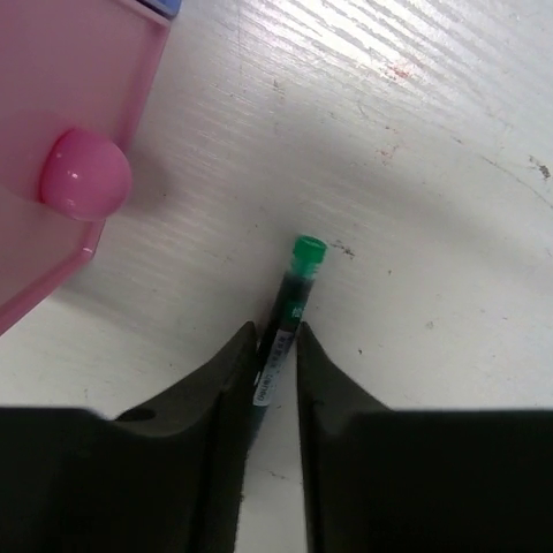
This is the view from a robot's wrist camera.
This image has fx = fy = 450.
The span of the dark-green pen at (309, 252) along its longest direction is 6.0 cm.
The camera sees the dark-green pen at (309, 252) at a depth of 13.4 cm.
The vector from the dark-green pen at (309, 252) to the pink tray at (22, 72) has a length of 8.4 cm.
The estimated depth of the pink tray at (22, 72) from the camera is 6.5 cm.
